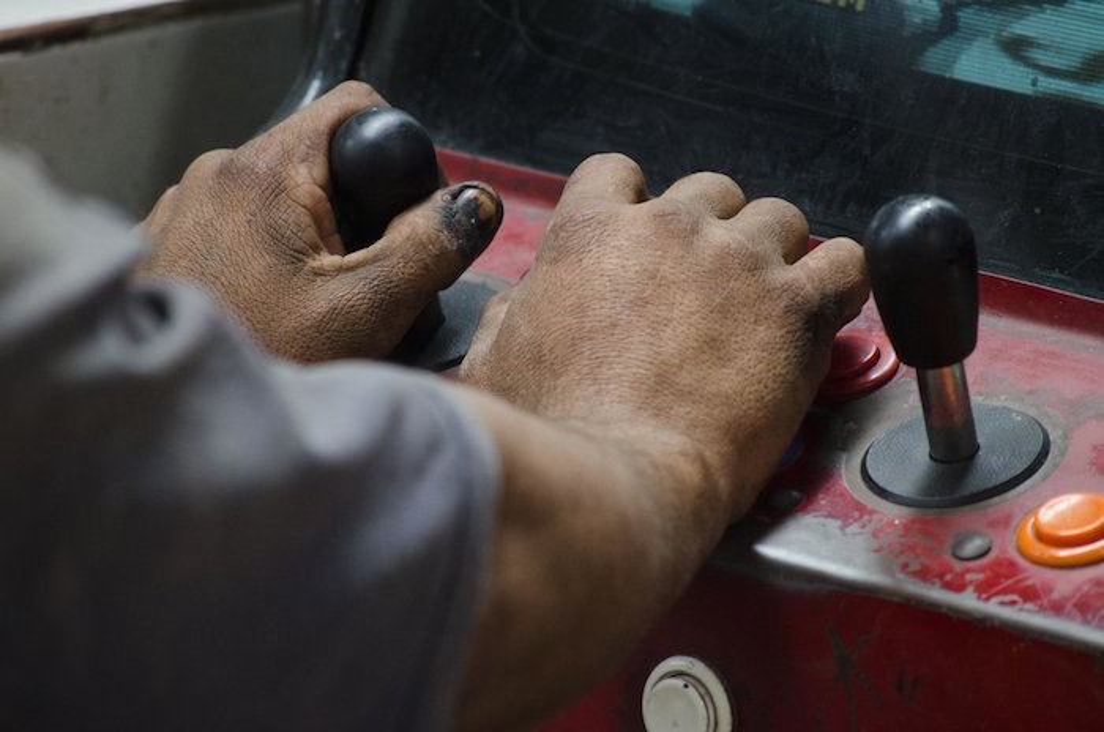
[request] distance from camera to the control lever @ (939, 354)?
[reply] 0.509 m
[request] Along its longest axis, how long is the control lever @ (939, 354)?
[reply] 0.068 m
